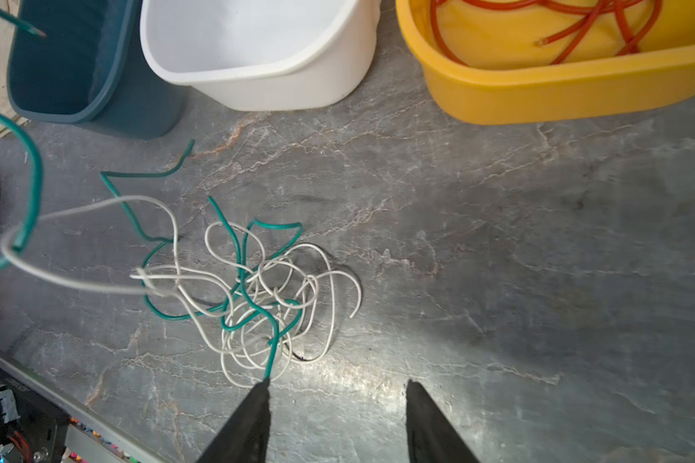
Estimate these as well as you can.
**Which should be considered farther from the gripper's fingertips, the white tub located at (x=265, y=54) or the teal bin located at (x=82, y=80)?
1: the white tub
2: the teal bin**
2

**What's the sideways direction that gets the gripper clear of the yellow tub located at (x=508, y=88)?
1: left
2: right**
1

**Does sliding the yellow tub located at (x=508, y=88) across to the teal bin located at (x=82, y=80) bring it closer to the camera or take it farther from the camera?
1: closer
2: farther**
2

